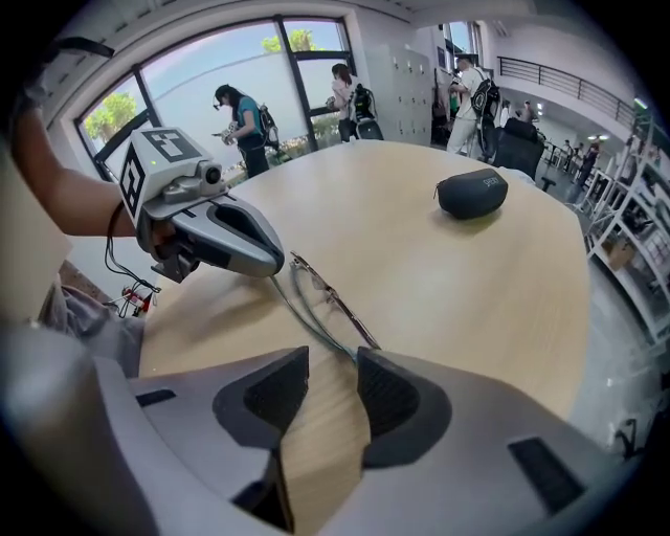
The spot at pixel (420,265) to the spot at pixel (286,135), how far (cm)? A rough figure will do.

247 cm

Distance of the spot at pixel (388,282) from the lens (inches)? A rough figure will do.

6 in

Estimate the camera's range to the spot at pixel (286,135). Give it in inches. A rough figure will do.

68 in

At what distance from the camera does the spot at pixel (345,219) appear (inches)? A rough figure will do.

10 in

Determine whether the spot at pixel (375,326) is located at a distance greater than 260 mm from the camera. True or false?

False

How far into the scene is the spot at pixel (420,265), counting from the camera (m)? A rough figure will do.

0.17 m

